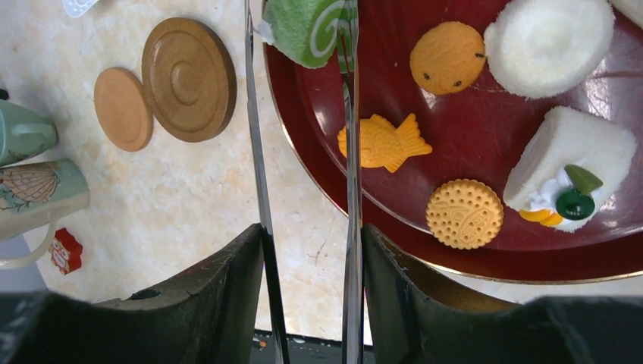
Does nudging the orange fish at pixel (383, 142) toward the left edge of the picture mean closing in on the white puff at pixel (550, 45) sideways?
no

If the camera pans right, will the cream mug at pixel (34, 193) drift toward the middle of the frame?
no

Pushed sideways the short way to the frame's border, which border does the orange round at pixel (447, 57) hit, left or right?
right

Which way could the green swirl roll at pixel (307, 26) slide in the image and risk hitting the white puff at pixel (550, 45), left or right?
right

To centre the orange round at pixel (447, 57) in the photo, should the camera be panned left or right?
right

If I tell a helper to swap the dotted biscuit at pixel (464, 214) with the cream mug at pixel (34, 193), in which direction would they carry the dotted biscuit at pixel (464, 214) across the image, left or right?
left

